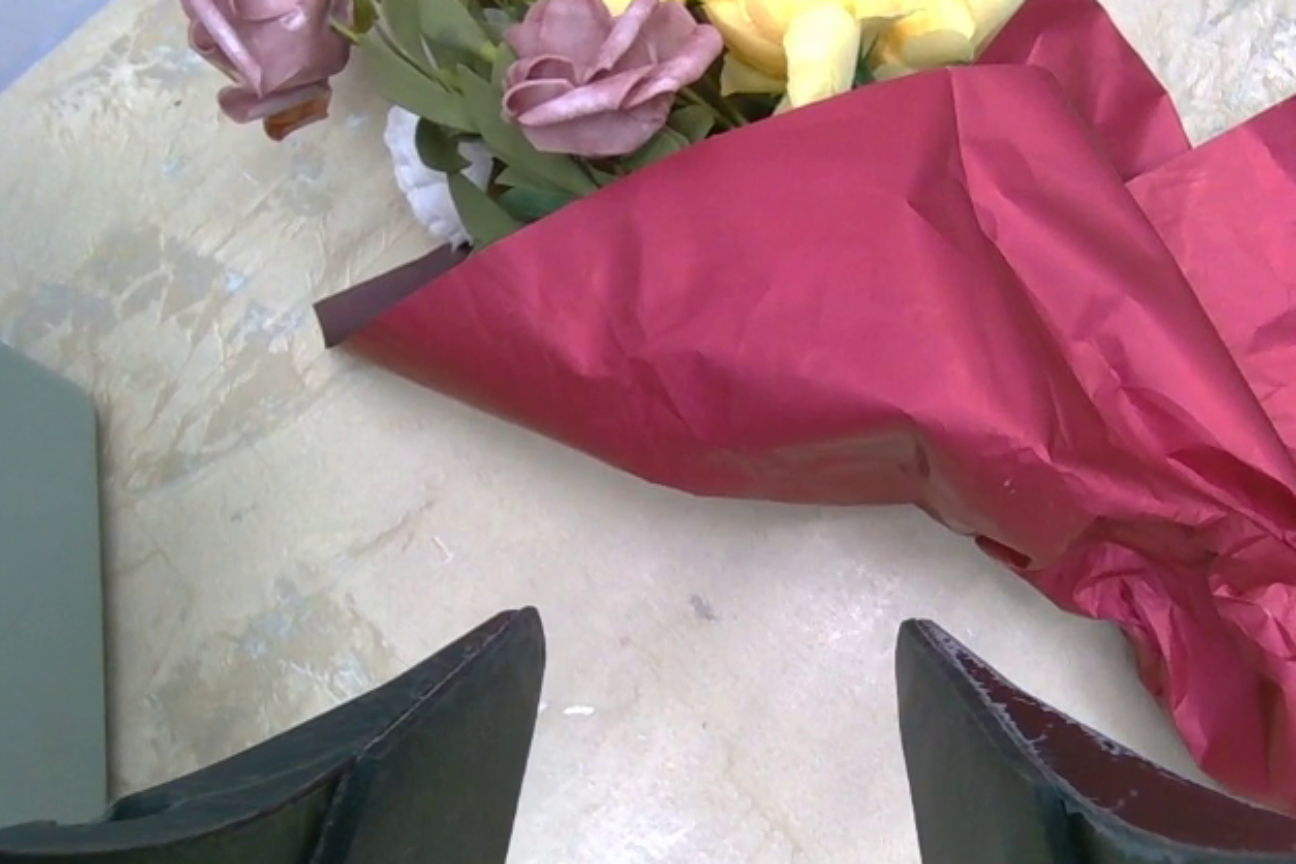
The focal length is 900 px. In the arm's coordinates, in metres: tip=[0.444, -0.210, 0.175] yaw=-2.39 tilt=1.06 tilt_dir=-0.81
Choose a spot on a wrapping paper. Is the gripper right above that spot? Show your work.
Wrapping paper: pixel (960, 304)
Spot straight below the gripper: (750, 661)
Gap right in the picture ≈ 0.053 m
Gap up in the picture ≈ 0.080 m
Picture right, in the arm's axes = (cos(yaw), sin(yaw)) = (cos(-2.39), sin(-2.39)) = (-0.731, -0.683)
Picture up, in the arm's axes = (-sin(yaw), cos(yaw)) = (0.683, -0.731)
Move = gap right × picture right + gap up × picture up = 0.053 × (-0.731, -0.683) + 0.080 × (0.683, -0.731) = (0.016, -0.095) m
Target = tip + move = (0.444, -0.210) + (0.016, -0.095) = (0.460, -0.305) m
Length of the move = √(0.016² + (-0.095)²) = 0.096 m
Lined up (within 0.02 m)? 0.096 ≥ 0.02, so no
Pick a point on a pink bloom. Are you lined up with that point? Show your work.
Pink bloom: pixel (600, 69)
Spot straight below the gripper: (750, 661)
Gap right in the picture ≈ -0.032 m
Gap up in the picture ≈ 0.133 m
Picture right, in the arm's axes = (cos(yaw), sin(yaw)) = (cos(-2.39), sin(-2.39)) = (-0.731, -0.683)
Picture up, in the arm's axes = (-sin(yaw), cos(yaw)) = (0.683, -0.731)
Move = gap right × picture right + gap up × picture up = -0.032 × (-0.731, -0.683) + 0.133 × (0.683, -0.731) = (0.114, -0.075) m
Target = tip + move = (0.444, -0.210) + (0.114, -0.075) = (0.558, -0.285) m
Length of the move = √(0.114² + (-0.075)²) = 0.136 m
Lined up (within 0.02 m)? 0.136 ≥ 0.02, so no
